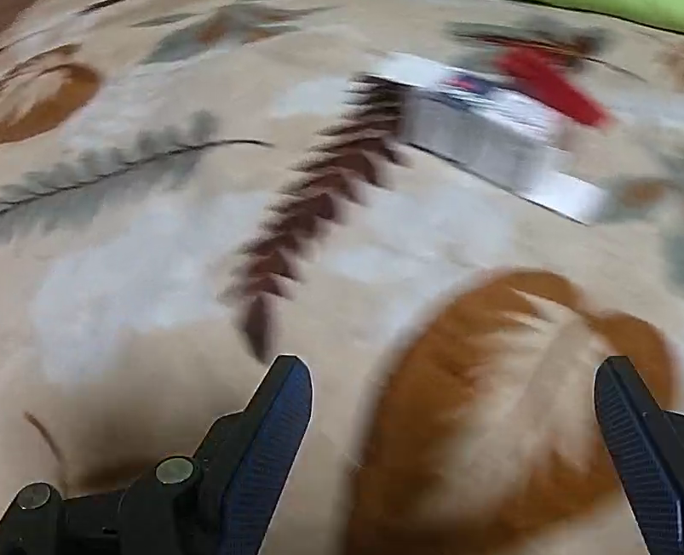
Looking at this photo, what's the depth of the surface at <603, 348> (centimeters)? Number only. 20.1
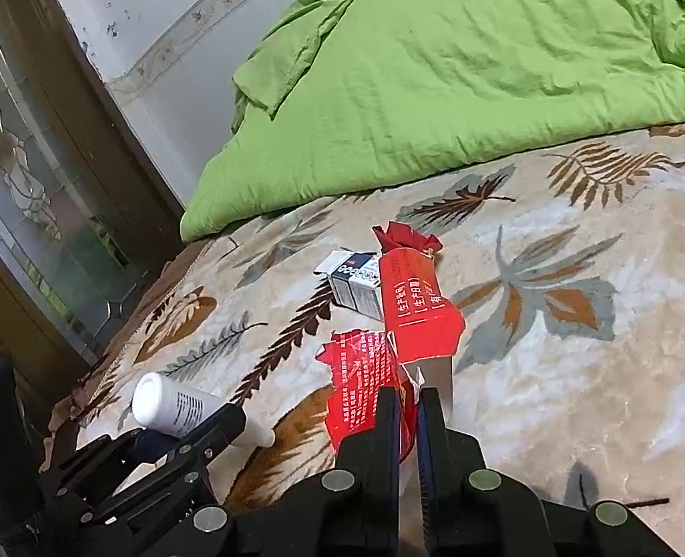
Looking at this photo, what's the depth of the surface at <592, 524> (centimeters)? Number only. 5.5
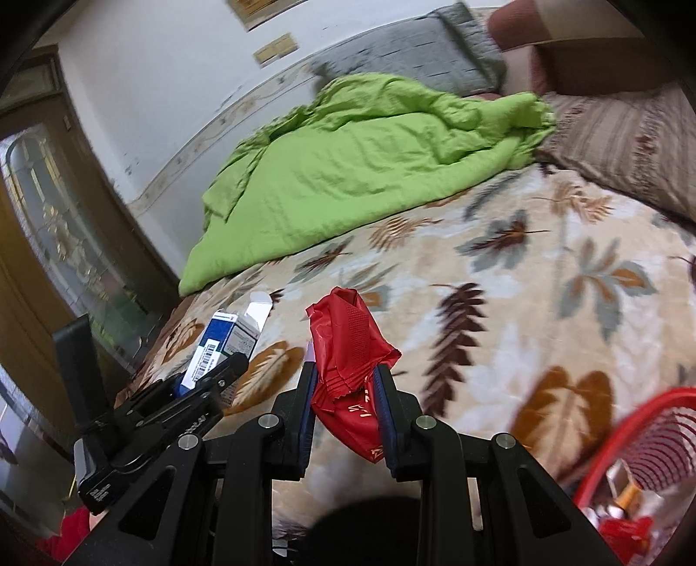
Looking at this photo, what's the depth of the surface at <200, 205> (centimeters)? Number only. 110.2
